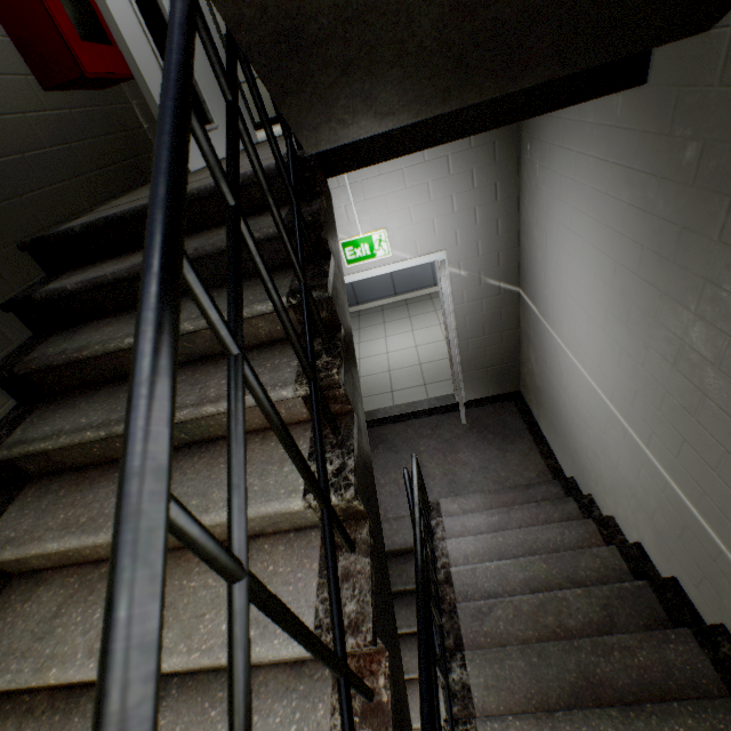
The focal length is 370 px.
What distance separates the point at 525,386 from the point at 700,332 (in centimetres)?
300

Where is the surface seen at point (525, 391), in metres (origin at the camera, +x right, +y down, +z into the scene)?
(2.02, 0.32, 4.61)

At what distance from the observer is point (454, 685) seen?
1984mm

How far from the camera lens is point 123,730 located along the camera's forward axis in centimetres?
30

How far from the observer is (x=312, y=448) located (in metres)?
1.20

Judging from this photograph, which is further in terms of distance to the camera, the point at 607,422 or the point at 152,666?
the point at 607,422

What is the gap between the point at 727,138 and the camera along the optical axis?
132 cm

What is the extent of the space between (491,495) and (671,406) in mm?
2081

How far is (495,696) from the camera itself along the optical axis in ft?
6.27

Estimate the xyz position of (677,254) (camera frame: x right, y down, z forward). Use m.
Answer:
(1.42, -0.51, 1.66)

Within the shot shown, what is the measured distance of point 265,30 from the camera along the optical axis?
85 cm

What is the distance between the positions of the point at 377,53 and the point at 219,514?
4.58 ft

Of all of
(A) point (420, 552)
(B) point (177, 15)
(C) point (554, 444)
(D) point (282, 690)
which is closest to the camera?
(B) point (177, 15)

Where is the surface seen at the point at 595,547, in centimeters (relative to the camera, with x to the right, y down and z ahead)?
(166, 131, 263)

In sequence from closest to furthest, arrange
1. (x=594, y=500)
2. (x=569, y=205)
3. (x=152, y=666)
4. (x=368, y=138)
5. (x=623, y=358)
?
(x=152, y=666)
(x=368, y=138)
(x=623, y=358)
(x=569, y=205)
(x=594, y=500)

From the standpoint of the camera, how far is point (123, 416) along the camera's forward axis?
132 centimetres

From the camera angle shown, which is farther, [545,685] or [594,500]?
[594,500]

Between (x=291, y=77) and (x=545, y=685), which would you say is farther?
(x=545, y=685)

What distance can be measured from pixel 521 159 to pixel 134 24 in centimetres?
286

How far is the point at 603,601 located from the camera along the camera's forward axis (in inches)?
88.1

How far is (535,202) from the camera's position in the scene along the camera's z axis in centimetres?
308

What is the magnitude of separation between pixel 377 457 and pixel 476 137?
3543 mm

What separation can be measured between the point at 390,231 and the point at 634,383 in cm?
240
